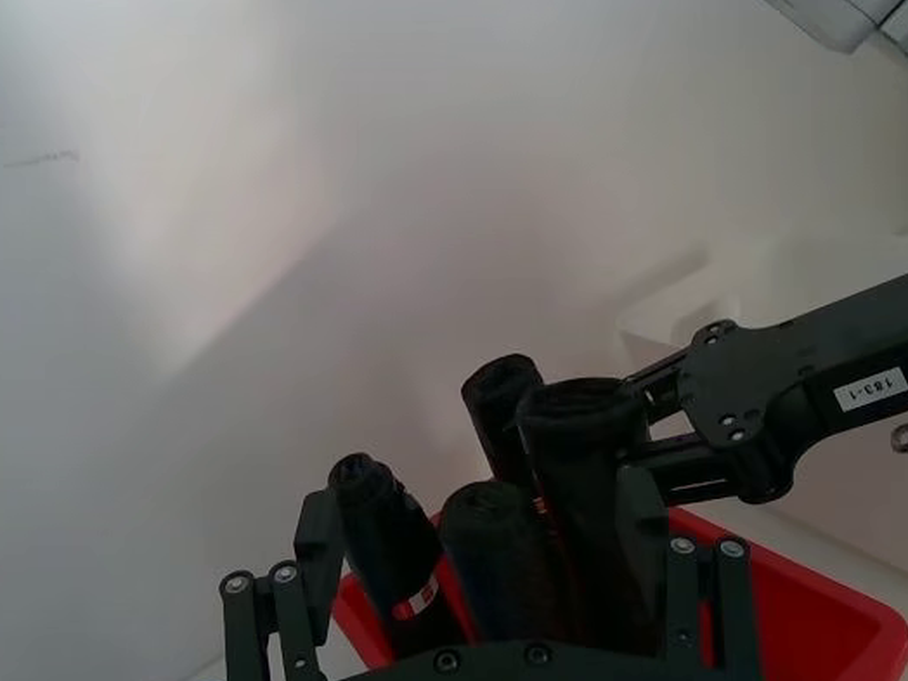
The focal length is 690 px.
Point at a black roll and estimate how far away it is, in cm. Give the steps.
Pixel: (501, 564)
Opposite edges: (460, 583), (550, 553)
Apparent size = sqrt((550 - 460)^2 + (583 - 553)^2) = 95 px
Real size: about 3.7 cm
Depth = focal length * real size / apparent size = 690 * 3.7 / 95 = 26.9 cm
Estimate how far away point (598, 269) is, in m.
0.588
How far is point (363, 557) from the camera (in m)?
0.322
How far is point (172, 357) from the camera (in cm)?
43.6
